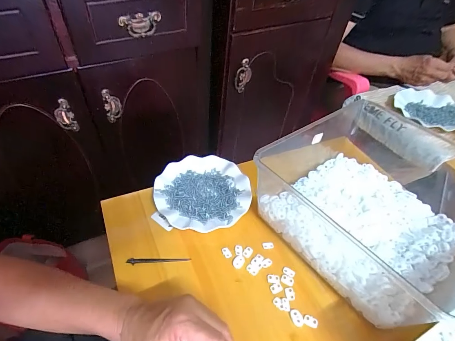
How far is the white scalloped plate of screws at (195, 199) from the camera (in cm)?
52.9
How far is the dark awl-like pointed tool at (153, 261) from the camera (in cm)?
44.7
